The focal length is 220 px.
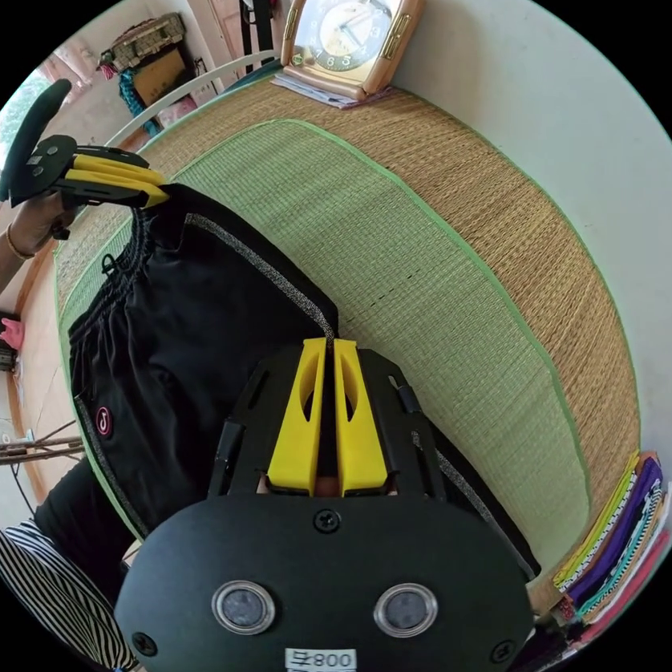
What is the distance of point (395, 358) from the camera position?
23.0 centimetres

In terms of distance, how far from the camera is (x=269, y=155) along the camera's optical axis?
0.282 metres

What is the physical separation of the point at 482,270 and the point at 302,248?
8.73 inches

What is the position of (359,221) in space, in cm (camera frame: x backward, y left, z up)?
(-25.6, -3.0, 14.0)

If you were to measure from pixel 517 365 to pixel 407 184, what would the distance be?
0.901 ft

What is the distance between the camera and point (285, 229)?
10.16 inches

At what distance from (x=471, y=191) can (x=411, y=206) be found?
0.115 metres

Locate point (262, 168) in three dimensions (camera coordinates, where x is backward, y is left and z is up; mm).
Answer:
(-278, 108, 257)

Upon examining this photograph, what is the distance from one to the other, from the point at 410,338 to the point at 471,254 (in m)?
0.140

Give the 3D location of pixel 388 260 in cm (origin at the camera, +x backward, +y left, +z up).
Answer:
(-24.7, -6.0, 8.7)

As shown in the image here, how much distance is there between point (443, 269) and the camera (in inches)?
9.60

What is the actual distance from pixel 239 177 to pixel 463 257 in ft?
1.105

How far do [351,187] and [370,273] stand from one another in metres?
0.132

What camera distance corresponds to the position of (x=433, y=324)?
23.4cm

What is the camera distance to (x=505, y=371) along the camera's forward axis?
0.223 meters

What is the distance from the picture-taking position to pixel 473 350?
22.8 cm

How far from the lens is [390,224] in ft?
0.835

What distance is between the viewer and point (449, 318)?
23.5cm
